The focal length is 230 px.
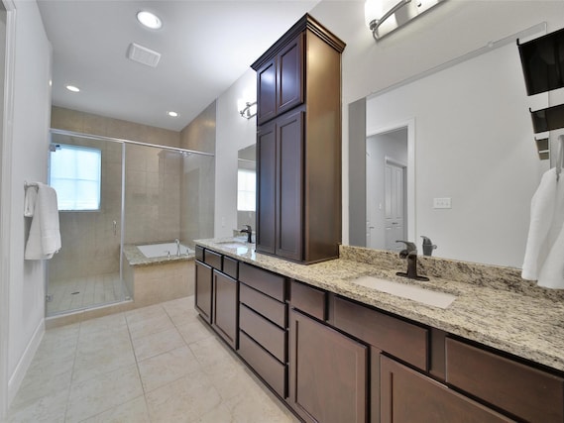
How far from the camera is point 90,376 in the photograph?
1.67 m

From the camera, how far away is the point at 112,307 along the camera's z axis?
8.82 feet

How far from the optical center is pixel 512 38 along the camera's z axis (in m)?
1.10

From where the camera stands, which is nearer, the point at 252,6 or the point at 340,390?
the point at 340,390

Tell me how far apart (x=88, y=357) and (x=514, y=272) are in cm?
292

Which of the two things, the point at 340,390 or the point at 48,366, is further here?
the point at 48,366

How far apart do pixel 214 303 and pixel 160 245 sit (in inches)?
92.2

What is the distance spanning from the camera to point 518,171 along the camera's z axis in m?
1.07

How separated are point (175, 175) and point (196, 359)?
3.21 metres

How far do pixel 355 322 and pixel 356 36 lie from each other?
190 centimetres

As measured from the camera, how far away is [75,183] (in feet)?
10.9

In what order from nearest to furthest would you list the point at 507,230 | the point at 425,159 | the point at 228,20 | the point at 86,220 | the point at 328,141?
the point at 507,230 < the point at 425,159 < the point at 328,141 < the point at 228,20 < the point at 86,220

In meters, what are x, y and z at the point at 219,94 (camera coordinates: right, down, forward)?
(-0.93, -1.74, 3.42)

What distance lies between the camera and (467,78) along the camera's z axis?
1.22 m

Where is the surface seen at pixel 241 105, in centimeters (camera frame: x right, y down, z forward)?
(-51, -132, 287)

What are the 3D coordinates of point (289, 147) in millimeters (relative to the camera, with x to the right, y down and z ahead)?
(53, -462, 1662)

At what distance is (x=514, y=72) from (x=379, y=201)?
0.86 meters

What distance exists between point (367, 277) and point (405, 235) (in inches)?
14.2

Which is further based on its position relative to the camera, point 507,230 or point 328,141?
point 328,141

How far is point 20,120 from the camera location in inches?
62.4

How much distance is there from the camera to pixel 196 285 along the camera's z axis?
2553mm

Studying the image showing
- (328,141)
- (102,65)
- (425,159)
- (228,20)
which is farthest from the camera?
(102,65)

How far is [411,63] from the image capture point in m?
1.42
